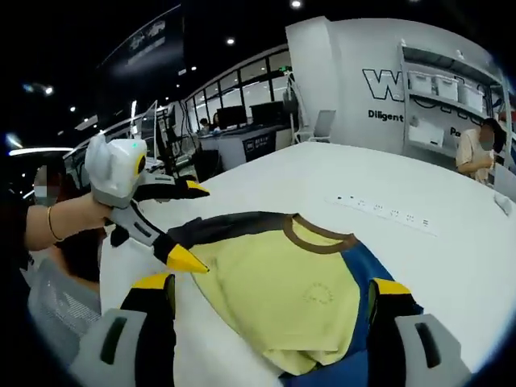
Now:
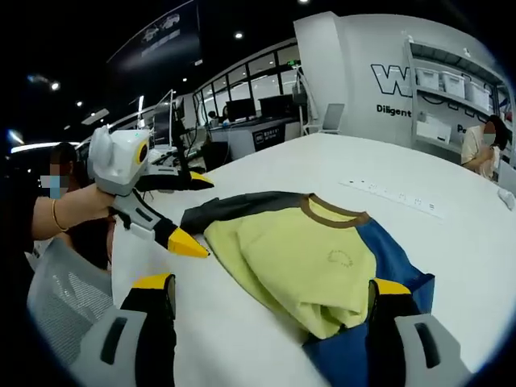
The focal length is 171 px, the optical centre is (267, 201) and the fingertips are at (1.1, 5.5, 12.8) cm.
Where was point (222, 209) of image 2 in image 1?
[204, 230]
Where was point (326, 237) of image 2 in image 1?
[308, 265]
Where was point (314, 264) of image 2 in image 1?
[291, 300]
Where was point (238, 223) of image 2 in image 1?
[218, 248]
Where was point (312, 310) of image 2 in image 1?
[283, 354]
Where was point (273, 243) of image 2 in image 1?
[252, 272]
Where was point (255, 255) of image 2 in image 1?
[233, 286]
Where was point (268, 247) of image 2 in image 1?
[247, 276]
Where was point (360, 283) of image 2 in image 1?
[340, 321]
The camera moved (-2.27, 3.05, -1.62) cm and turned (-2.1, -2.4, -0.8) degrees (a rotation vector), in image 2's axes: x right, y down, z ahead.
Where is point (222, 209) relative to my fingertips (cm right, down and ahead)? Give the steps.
Match in image 1: (204, 230)
Lens distortion: too large to triangulate
Depth ≈ 36.3 cm
Right of the camera ≈ -9.9 cm
Down from the camera ≈ 1.6 cm
From the fingertips = (right, down, depth) - fingertips = (-9.9, 1.6, 36.3) - (1.1, 5.5, 12.8) = (-11.0, -3.9, 23.5) cm
Between the fingers? no
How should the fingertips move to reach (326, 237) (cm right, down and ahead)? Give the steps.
Match in image 1: (308, 265)
Lens distortion: too large to triangulate
Depth ≈ 25.3 cm
Right of the camera ≈ 9.4 cm
Down from the camera ≈ 5.6 cm
From the fingertips = (right, down, depth) - fingertips = (9.4, 5.6, 25.3) - (1.1, 5.5, 12.8) = (8.3, 0.1, 12.5) cm
Between the fingers? no
